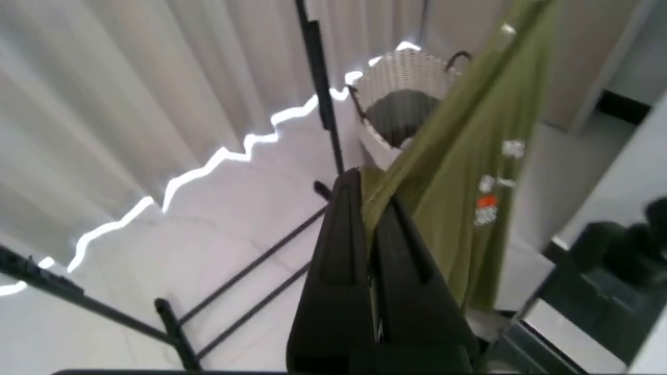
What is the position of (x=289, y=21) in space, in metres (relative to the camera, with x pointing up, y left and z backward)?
(0.683, 0.178, -1.362)

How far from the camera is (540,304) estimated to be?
1.774 ft

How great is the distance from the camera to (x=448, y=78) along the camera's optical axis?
3.393ft

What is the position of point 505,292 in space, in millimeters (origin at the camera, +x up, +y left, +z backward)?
(-317, -533, -1041)

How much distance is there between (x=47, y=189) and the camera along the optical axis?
114.6 centimetres

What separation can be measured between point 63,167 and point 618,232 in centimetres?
152.5

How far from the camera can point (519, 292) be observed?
104.0 cm

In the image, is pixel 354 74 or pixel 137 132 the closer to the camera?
pixel 137 132

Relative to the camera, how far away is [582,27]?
1.173 metres

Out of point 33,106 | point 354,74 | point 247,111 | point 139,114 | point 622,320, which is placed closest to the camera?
point 622,320

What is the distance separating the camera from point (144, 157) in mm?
1304

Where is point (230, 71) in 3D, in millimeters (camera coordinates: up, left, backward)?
(466, 402, -1323)

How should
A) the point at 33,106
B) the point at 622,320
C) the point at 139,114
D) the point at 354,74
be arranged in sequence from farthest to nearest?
the point at 354,74 > the point at 139,114 > the point at 33,106 > the point at 622,320

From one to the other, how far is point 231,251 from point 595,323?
1083mm

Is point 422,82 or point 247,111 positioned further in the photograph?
point 247,111

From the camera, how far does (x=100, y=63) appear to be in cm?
102.7

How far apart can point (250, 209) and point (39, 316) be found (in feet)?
2.710

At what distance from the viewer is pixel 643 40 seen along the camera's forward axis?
3.847 ft

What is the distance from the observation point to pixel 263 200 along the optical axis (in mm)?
1391

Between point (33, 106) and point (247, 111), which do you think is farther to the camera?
point (247, 111)

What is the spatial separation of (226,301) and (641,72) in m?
1.702

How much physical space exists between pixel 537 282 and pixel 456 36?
1.114m

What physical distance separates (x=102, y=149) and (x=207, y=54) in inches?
19.72
